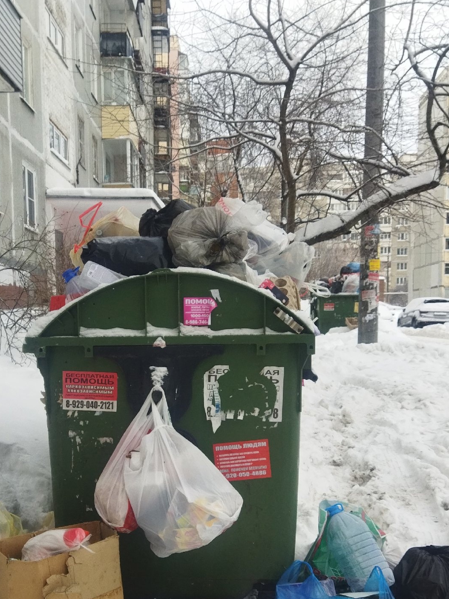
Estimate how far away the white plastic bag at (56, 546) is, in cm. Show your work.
Edge pixels: (21, 551), (89, 532)
Physical span ~ 27.1 cm
Span in the image = sqrt((89 - 21)**2 + (551 - 532)**2) = 71 px
Focal length ~ 680 px
Depth = focal length * physical span / span in the image = 680 * 27.1 / 71 = 259.5 cm
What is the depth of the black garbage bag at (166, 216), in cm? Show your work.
Edge pixels: (178, 198), (144, 236)
Physical span ~ 28.2 cm
Span in the image = sqrt((178 - 144)**2 + (236 - 198)**2) = 51 px
Depth = focal length * physical span / span in the image = 680 * 28.2 / 51 = 376.0 cm
